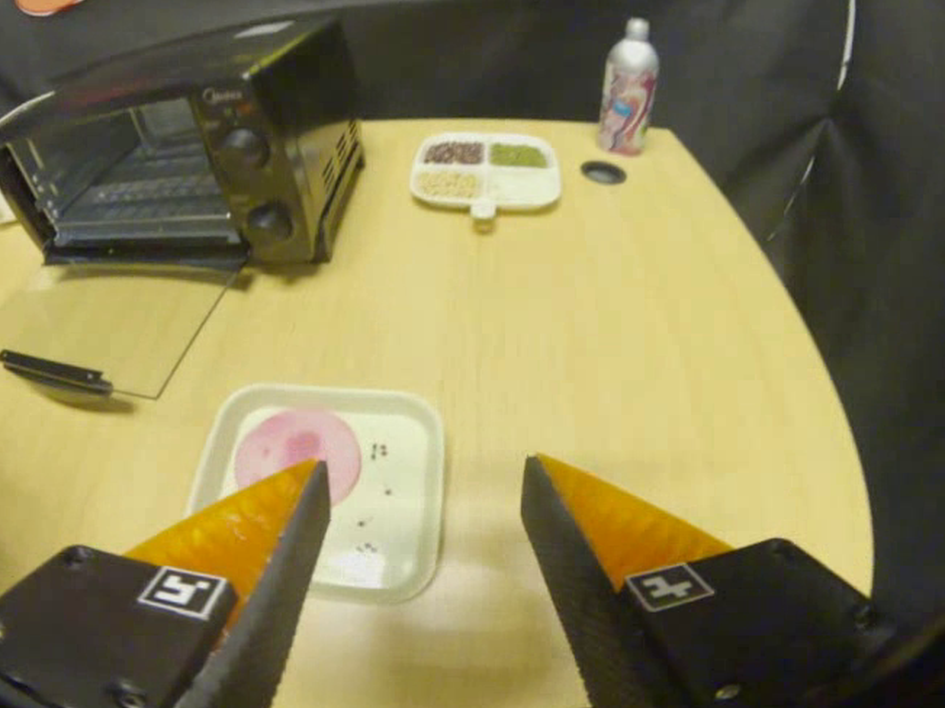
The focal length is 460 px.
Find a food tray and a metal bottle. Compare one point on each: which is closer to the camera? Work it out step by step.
Food tray: at (460, 157), depth ≈ 49.9 cm
Metal bottle: at (627, 92), depth ≈ 45.1 cm
Compare the depths: 45.1 < 49.9
Closer to the camera: metal bottle
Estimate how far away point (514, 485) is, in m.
0.237
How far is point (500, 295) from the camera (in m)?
0.353
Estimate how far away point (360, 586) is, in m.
0.197
